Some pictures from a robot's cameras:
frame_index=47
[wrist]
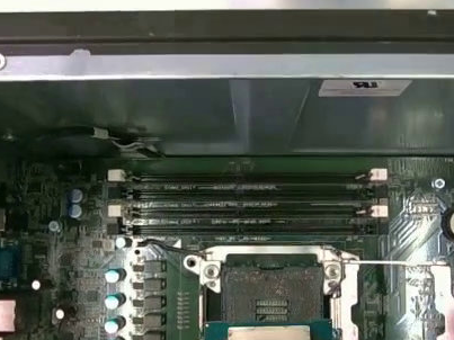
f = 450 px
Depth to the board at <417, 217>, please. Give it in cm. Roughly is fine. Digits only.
26
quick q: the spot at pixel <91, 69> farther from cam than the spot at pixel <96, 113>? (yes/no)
No.
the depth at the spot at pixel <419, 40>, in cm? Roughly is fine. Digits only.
12
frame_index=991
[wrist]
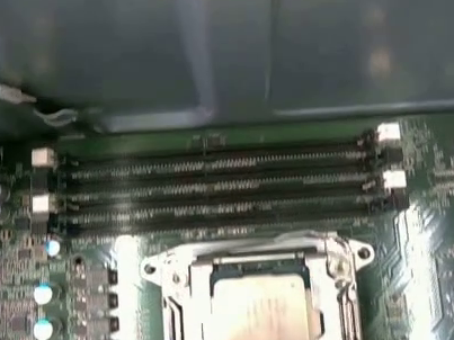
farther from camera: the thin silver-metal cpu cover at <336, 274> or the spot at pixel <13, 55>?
thin silver-metal cpu cover at <336, 274>
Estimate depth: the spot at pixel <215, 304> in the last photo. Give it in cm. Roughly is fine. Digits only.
18
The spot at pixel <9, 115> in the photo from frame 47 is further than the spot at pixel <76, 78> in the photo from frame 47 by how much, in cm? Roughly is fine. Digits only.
7
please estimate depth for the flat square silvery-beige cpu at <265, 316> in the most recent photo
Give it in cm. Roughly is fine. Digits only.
18
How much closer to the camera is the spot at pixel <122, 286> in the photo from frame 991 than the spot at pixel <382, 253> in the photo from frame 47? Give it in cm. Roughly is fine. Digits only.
6
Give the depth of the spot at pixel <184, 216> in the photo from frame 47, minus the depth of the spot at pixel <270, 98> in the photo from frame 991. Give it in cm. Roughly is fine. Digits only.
8
